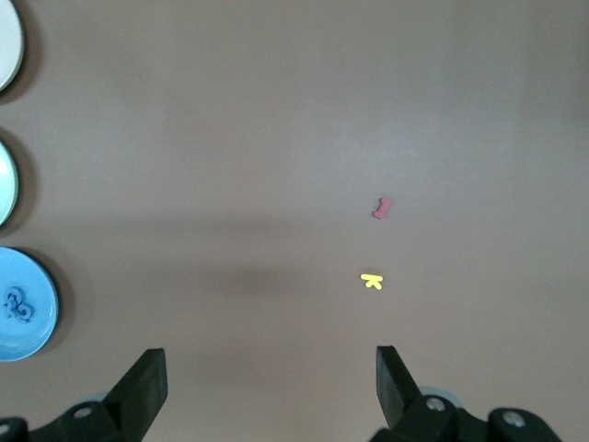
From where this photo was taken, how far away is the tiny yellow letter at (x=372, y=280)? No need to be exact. 57 cm
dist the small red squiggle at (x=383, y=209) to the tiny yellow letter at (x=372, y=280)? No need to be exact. 11 cm
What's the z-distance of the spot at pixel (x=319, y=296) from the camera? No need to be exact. 58 cm
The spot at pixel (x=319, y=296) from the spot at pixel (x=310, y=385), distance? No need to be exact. 16 cm
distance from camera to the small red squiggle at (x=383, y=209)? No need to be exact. 56 cm
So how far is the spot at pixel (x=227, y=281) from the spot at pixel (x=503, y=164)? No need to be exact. 47 cm
